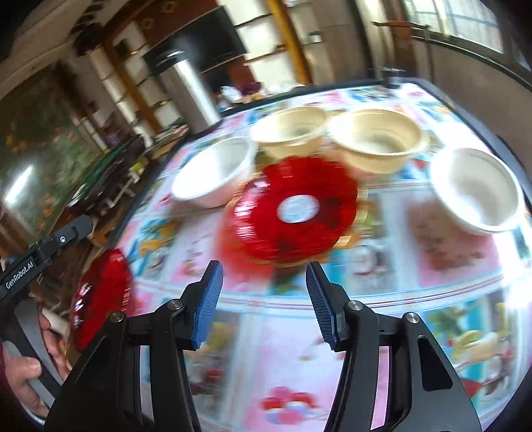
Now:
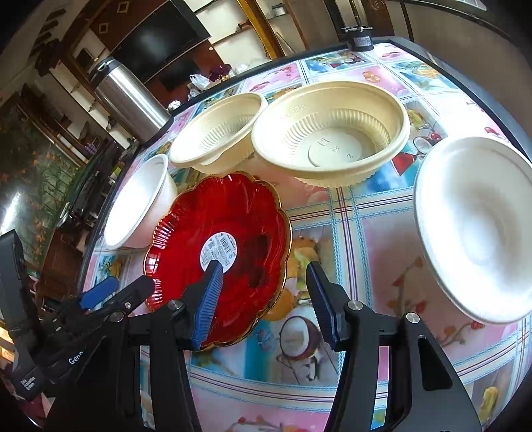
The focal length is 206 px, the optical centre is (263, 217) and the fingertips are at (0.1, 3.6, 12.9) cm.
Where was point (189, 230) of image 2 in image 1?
[271, 192]
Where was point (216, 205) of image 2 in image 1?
[297, 176]
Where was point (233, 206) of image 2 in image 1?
[311, 177]
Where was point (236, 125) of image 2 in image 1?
[299, 129]
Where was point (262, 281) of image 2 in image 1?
[339, 225]
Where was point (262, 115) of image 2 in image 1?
[331, 122]
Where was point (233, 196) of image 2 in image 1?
[312, 171]
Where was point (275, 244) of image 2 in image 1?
[350, 202]
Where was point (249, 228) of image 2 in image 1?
[324, 193]
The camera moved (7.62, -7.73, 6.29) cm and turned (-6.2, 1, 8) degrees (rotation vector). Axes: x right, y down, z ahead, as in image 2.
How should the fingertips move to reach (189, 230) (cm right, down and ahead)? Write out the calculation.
Same point in image 1: (271, 192)
Lens distortion: small
With the camera's turn undone = (271, 192) rotated by (6.2, -1, -8) degrees = (262, 168)
Disparity in x = 262 − 189 = 73 px
Pixels from centre = 262 − 263 = -1 px
Depth = (focal length × move right − pixels from centre × move ahead) ÷ disparity = (206 × 7.62 − (-1) × 6.29) ÷ 73 = (1569.72 − (-6.29)) ÷ 73 = 1576.01 ÷ 73 = 21.6 cm
Right of the camera ≈ -8.2 cm
Down from the camera ≈ 1.4 cm
Offset = (right, down, depth) − fingertips = (-8.2, 1.4, 21.6) − (0.1, 3.6, 12.9) = (-8.3, -2.2, 8.7) cm
Between the fingers? no
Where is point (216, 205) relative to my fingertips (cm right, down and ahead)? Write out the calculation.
Same point in image 1: (297, 176)
Lens distortion: small
With the camera's turn undone = (297, 176) rotated by (6.2, -1, -8) degrees = (286, 148)
Disparity in x = 286 − 216 = 70 px
Pixels from centre = 286 − 263 = 23 px
Depth = (focal length × move right − pixels from centre × move ahead) ÷ disparity = (206 × 7.62 − 23 × 6.29) ÷ 70 = (1569.72 − 144.67) ÷ 70 = 1425.05 ÷ 70 = 20.4 cm
Right of the camera = (x − centre x) × depth ÷ focal length = (216 − 263) × 20.4 ÷ 206 = -4.7 cm
Down from the camera = (y − centre y) × depth ÷ focal length = (205 − 217) × 20.4 ÷ 206 = -1.2 cm
Offset = (right, down, depth) − fingertips = (-4.7, -1.2, 20.4) − (0.1, 3.6, 12.9) = (-4.8, -4.8, 7.5) cm
Between the fingers? no
